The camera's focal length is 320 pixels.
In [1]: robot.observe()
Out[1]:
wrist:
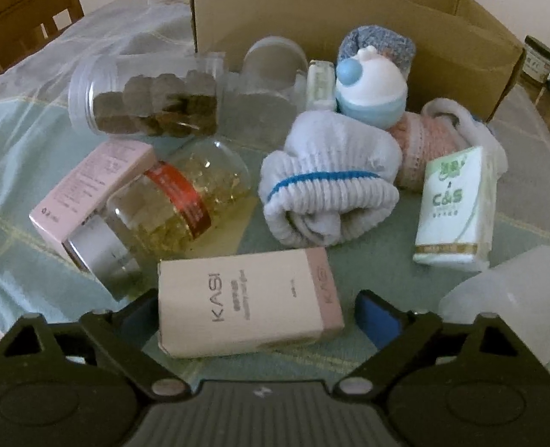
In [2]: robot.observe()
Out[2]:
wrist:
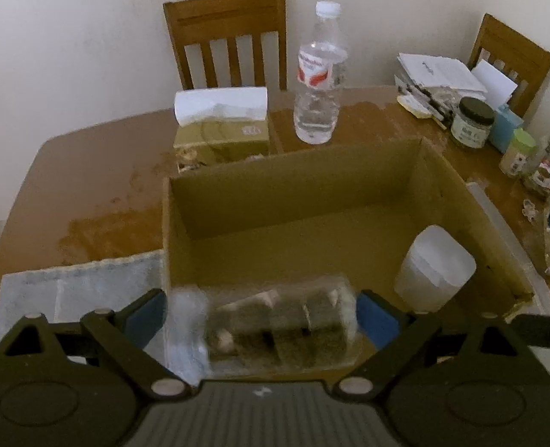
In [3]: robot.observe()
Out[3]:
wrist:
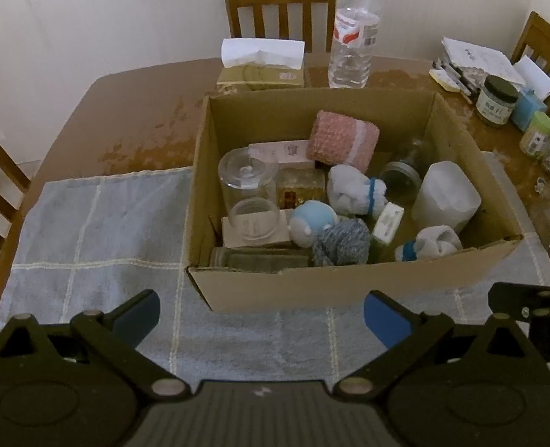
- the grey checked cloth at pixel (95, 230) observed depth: 36 cm
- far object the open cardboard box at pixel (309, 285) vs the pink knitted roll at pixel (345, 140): the pink knitted roll
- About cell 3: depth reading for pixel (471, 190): 28 cm
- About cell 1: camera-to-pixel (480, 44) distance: 18 cm
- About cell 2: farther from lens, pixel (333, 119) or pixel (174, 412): pixel (333, 119)
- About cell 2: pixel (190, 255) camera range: 33 cm
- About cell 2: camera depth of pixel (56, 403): 5 cm
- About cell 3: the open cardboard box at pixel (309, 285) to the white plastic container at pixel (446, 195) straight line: 16 cm
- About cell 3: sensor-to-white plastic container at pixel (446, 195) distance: 28 cm
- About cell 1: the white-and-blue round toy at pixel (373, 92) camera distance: 16 cm
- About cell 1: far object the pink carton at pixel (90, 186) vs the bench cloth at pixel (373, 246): the bench cloth
